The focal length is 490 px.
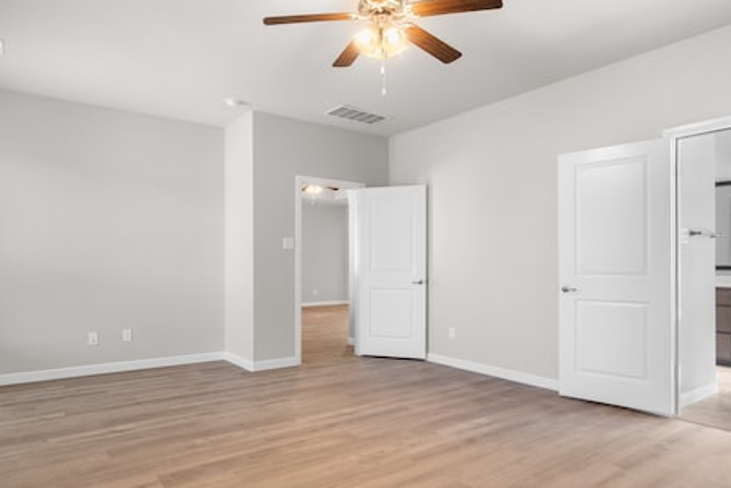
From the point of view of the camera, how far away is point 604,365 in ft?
12.7

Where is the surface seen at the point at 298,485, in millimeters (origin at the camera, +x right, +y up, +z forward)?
(-342, -1252, 2487)

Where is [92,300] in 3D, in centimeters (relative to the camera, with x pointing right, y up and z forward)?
(-279, -58, 502)

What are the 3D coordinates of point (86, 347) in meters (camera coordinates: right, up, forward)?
(-2.83, -1.06, 4.97)

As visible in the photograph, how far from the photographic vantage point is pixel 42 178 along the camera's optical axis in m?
4.82

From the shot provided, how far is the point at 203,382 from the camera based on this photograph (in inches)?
183

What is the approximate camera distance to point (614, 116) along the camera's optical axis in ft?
13.2

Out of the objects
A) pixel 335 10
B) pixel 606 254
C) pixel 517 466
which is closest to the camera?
pixel 517 466

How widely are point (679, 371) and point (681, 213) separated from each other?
1225 mm

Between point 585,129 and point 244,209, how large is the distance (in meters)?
3.49

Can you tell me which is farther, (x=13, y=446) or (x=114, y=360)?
(x=114, y=360)

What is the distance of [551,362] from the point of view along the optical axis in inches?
172

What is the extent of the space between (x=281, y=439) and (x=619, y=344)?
268 cm

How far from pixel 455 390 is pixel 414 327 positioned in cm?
143

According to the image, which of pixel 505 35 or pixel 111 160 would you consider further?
pixel 111 160

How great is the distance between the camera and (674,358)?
355 cm

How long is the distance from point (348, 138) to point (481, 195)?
1863 mm

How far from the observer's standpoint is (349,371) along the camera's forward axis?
514 cm

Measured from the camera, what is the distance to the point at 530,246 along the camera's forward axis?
4.61 m

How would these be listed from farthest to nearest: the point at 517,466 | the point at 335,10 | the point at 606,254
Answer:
the point at 606,254, the point at 335,10, the point at 517,466

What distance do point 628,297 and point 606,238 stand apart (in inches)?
19.5

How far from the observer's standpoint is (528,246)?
182 inches

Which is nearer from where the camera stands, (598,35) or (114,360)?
(598,35)
